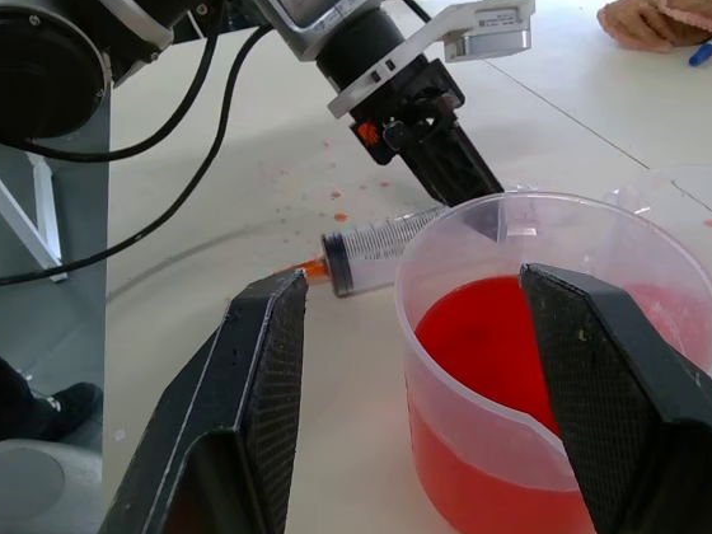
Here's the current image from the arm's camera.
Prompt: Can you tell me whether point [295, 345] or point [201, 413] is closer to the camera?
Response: point [201, 413]

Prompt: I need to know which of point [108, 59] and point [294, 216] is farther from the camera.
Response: point [294, 216]

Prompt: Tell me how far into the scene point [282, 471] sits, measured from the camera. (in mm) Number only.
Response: 75

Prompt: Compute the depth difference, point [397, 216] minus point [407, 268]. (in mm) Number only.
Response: 162

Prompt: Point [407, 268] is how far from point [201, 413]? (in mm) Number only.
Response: 119

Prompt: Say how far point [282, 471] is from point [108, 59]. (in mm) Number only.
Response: 241

